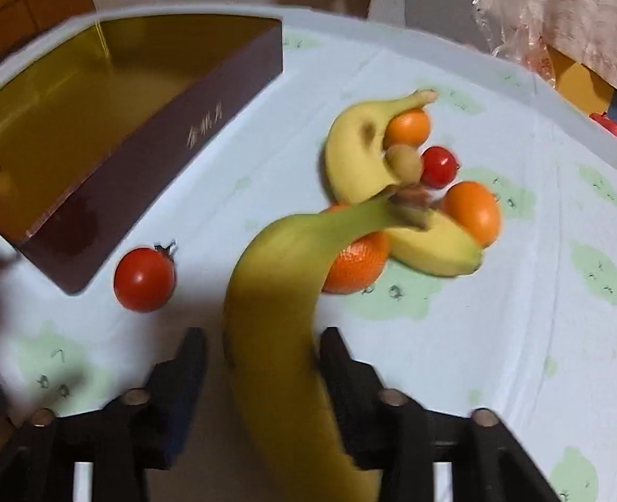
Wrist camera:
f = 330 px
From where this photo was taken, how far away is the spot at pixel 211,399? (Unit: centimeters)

roughly 12.2 centimeters

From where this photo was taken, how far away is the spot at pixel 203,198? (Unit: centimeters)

roughly 18.0 centimeters

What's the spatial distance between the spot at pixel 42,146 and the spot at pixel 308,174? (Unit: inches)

roughly 9.6 inches

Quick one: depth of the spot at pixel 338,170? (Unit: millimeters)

roughly 170 millimeters

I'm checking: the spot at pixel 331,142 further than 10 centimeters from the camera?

yes

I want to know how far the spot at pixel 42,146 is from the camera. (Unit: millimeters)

roughly 208 millimeters

